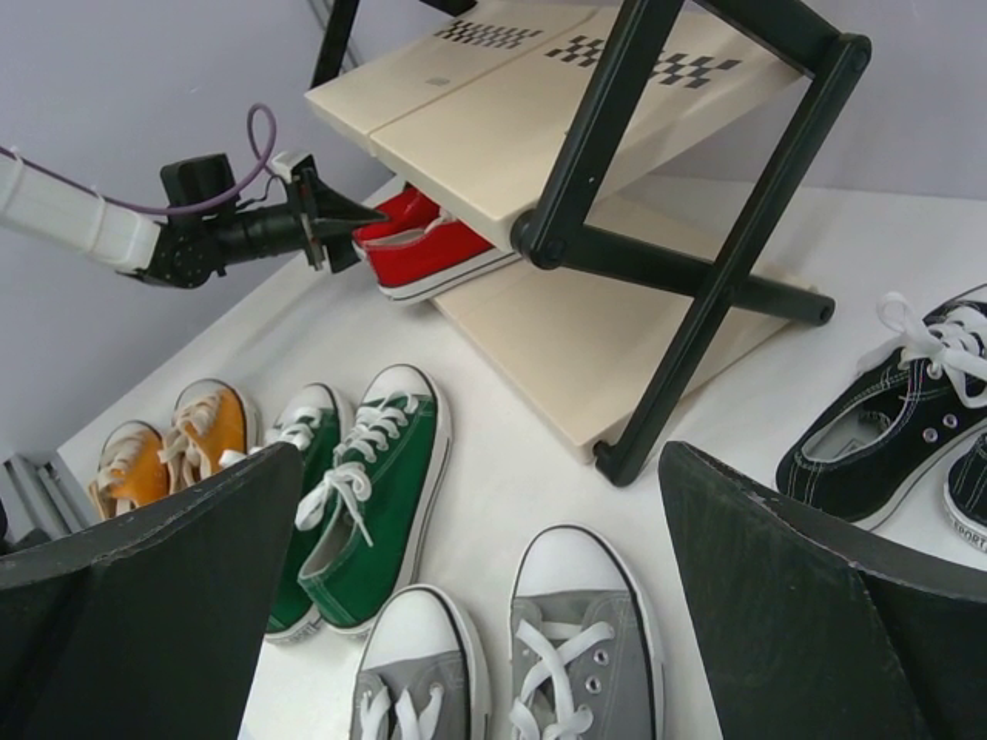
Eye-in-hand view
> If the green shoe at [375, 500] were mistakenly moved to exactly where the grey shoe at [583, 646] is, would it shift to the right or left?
right
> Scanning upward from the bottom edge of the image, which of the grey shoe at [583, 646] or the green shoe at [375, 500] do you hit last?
the green shoe
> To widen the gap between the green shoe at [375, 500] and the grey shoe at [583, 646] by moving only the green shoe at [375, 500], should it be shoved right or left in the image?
left
